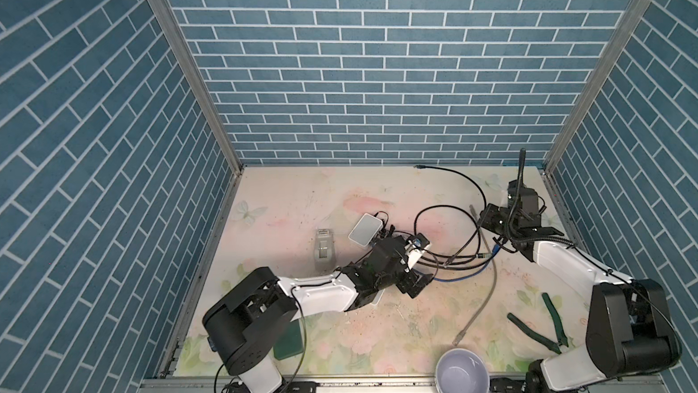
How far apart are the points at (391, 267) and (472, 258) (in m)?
0.392
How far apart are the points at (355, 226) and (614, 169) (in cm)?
77.3
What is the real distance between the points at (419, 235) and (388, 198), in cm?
40.7
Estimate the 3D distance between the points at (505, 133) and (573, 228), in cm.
40.4
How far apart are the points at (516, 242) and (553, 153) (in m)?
0.680
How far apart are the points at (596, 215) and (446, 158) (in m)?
0.527
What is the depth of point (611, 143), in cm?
94.6
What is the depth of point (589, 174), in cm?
105.1
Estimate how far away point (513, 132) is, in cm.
116.7
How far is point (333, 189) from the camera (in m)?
1.171
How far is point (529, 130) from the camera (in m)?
1.166
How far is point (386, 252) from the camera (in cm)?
67.3
